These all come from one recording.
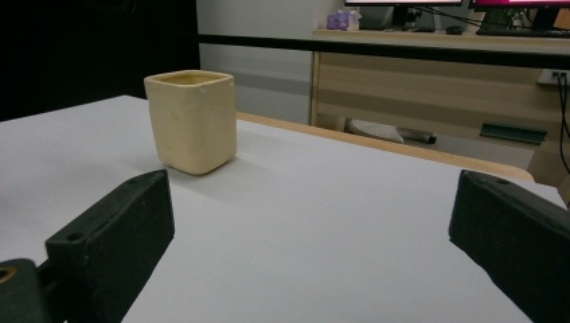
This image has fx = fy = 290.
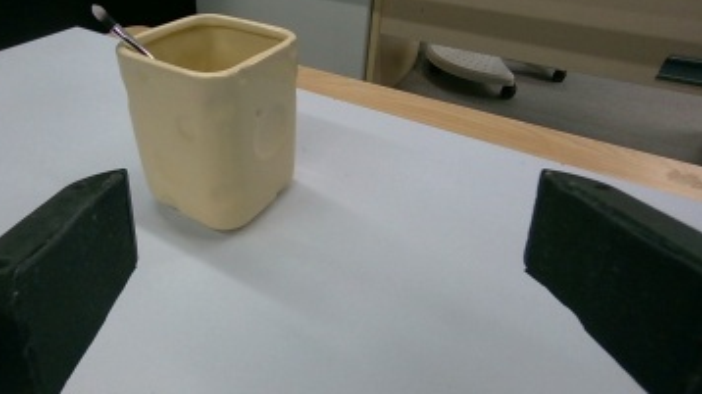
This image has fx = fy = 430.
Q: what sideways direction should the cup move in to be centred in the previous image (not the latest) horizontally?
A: Right
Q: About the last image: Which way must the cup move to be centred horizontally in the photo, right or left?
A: Right
